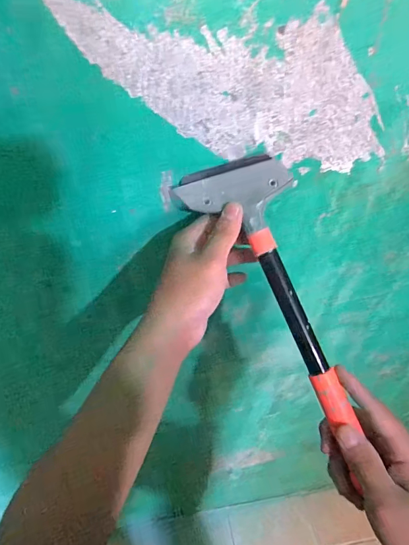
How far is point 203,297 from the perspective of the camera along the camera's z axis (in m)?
0.309

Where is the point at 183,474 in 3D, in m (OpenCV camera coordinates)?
(-0.078, 0.732, 1.356)

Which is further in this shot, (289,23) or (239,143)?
(239,143)

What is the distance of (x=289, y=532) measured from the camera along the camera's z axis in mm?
1298

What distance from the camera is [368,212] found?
43.0 cm

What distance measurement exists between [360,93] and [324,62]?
0.046 meters

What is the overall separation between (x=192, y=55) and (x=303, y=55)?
0.288 ft

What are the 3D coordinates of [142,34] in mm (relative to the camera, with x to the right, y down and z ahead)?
(-43, -166, 261)

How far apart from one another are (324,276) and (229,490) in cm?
113.1

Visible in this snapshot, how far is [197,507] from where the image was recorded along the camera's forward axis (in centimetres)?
133.2

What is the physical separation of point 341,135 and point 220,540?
144.7 cm

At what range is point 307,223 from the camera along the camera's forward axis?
0.425 metres

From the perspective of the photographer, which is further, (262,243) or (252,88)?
(262,243)

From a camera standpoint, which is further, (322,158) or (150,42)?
(322,158)

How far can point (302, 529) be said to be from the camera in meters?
1.287

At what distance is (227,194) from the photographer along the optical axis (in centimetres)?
34.1

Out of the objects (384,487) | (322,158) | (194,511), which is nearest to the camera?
(384,487)

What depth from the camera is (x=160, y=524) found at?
1322 millimetres

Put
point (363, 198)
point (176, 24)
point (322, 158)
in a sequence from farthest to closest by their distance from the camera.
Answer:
point (363, 198), point (322, 158), point (176, 24)

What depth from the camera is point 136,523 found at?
1.312 metres

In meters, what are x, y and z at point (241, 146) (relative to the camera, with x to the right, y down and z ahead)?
(0.033, -0.114, 0.338)

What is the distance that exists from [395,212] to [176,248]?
270mm

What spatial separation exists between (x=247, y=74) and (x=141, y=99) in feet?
0.280
